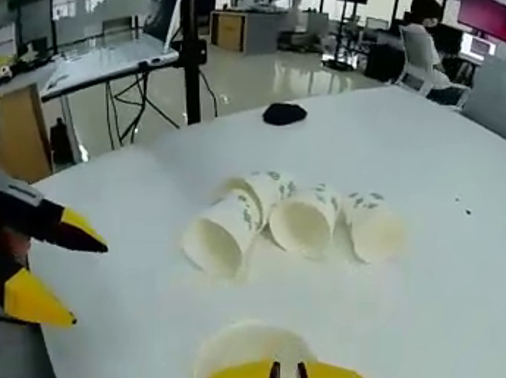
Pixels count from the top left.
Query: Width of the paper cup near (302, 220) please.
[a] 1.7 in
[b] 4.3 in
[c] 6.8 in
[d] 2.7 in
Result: d
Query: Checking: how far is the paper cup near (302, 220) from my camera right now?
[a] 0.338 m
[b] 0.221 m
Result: a
